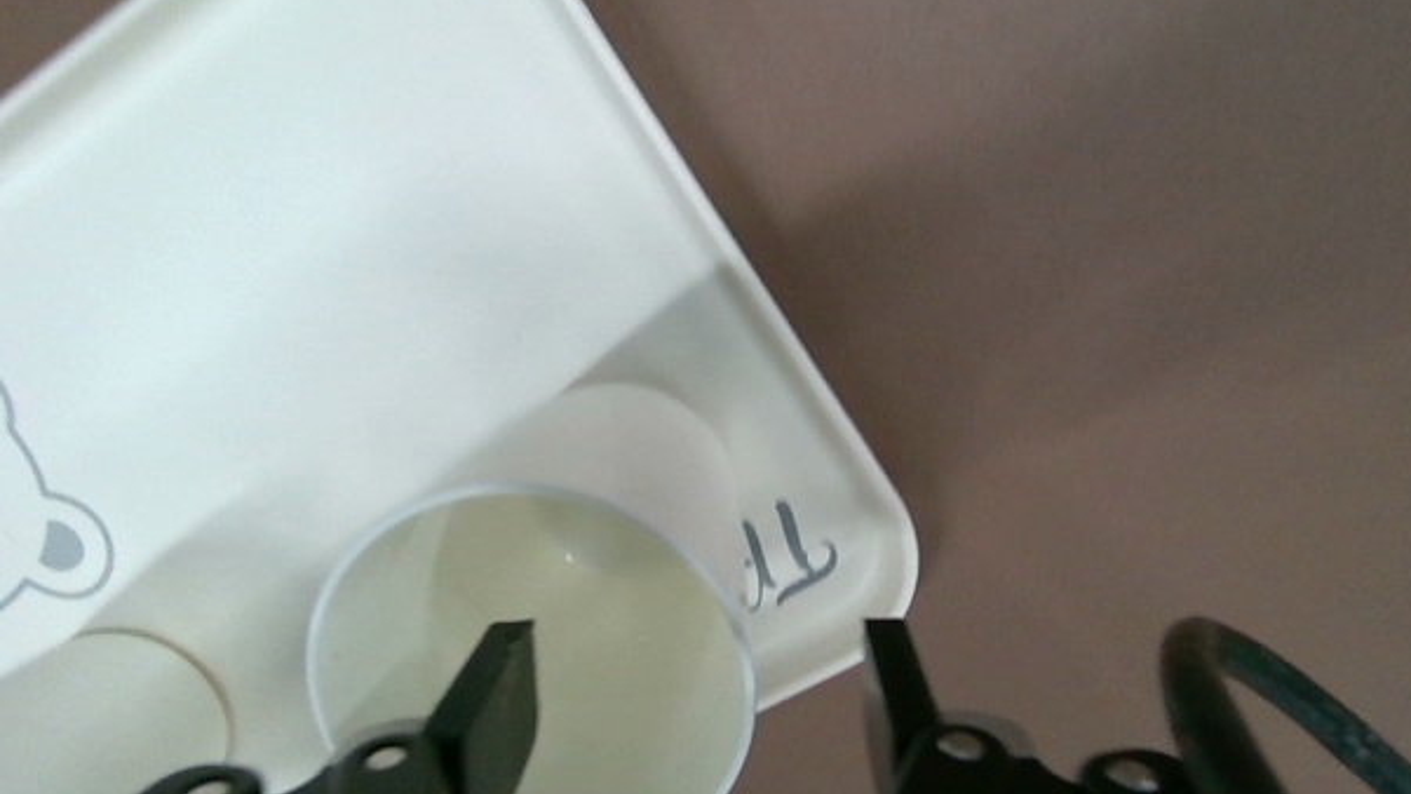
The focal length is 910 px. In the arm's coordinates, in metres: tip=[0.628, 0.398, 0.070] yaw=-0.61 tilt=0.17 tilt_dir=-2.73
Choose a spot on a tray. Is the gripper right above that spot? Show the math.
Tray: pixel (308, 184)
Where the gripper would land: (734, 497)
Gap right in the picture ≈ -0.100 m
Gap up in the picture ≈ 0.079 m
Picture right, in the arm's axes = (cos(yaw), sin(yaw)) = (cos(-0.61), sin(-0.61)) = (0.820, -0.573)
Picture up, in the arm's axes = (-sin(yaw), cos(yaw)) = (0.573, 0.820)
Move = gap right · picture right + gap up · picture up = -0.100 · (0.820, -0.573) + 0.079 · (0.573, 0.820) = (-0.037, 0.122) m
Goal = tip + move = (0.628, 0.398) + (-0.037, 0.122) = (0.591, 0.520) m
Length of the move = √((-0.037)² + 0.122²) = 0.127 m
Lined up (within 0.02 m)? 0.127 ≥ 0.02, so no
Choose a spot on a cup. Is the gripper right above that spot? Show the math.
Cup: pixel (588, 698)
Where the gripper would land: (734, 497)
Gap right in the picture ≈ -0.027 m
Gap up in the picture ≈ -0.026 m
Picture right, in the arm's axes = (cos(yaw), sin(yaw)) = (cos(-0.61), sin(-0.61)) = (0.820, -0.573)
Picture up, in the arm's axes = (-sin(yaw), cos(yaw)) = (0.573, 0.820)
Move = gap right · picture right + gap up · picture up = -0.027 · (0.820, -0.573) + (-0.026) · (0.573, 0.820) = (-0.037, -0.006) m
Goal = tip + move = (0.628, 0.398) + (-0.037, -0.006) = (0.591, 0.392) m
Length of the move = √((-0.037)² + (-0.006)²) = 0.037 m
Lined up (within 0.02 m)? 0.037 ≥ 0.02, so no
